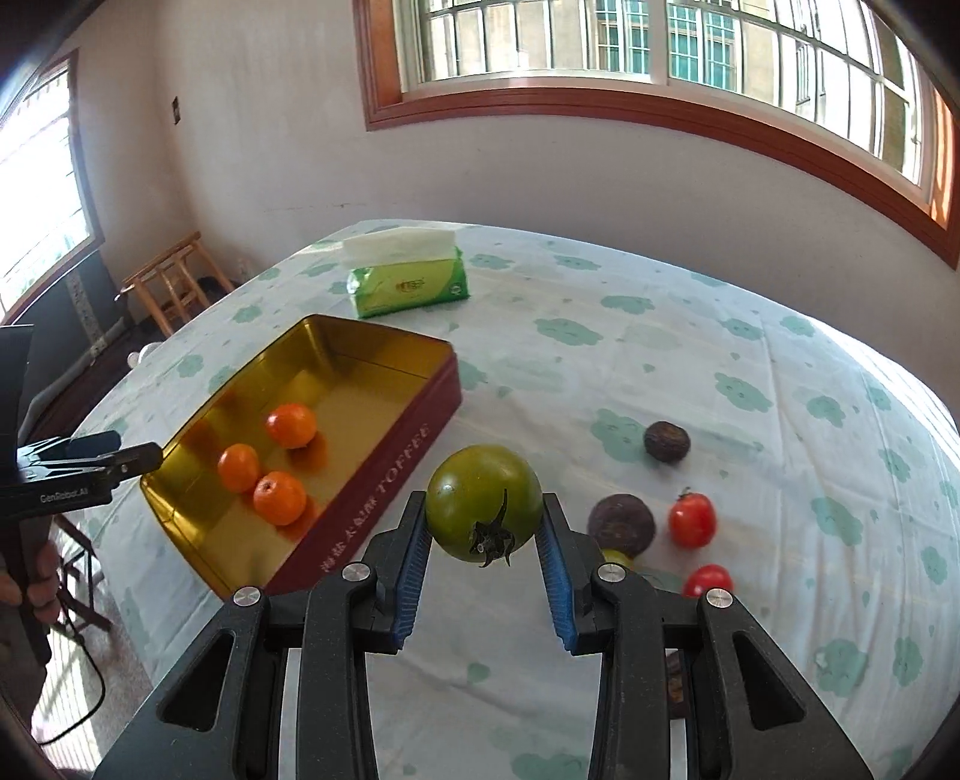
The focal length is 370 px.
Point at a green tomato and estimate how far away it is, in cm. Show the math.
Position in the image: (485, 497)
Edges: (442, 548), (524, 459)
Span in the image = √((524 − 442)² + (548 − 459)²) = 121 px
Physical span ≈ 3.5 cm
Depth = focal length × physical span ÷ span in the image = 370 × 3.5 ÷ 121 = 10.7 cm
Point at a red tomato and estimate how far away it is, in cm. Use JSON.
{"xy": [691, 518], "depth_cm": 18.7}
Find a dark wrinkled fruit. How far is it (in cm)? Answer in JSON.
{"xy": [621, 524], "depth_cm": 19.0}
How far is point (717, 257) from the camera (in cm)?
60.3
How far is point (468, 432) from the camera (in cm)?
28.1
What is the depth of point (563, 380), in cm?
31.5
